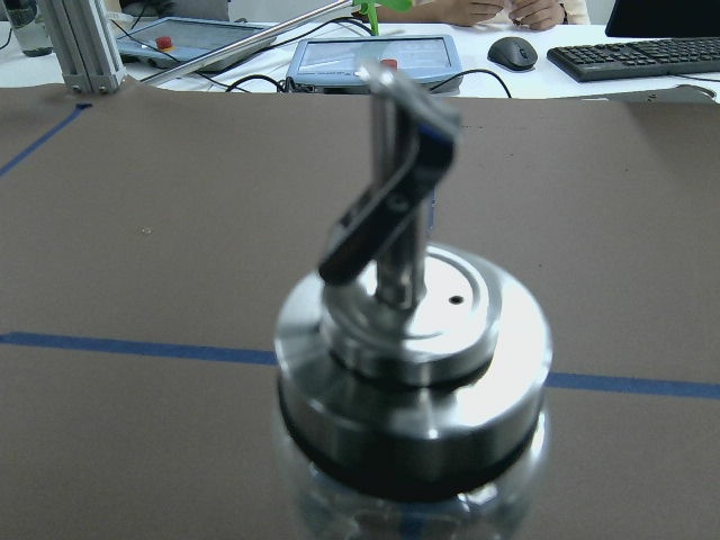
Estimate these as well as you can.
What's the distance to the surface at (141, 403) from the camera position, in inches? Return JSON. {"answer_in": 11.1}
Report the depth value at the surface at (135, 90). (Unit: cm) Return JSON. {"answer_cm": 62.5}
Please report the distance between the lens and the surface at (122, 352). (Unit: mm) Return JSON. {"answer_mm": 310}
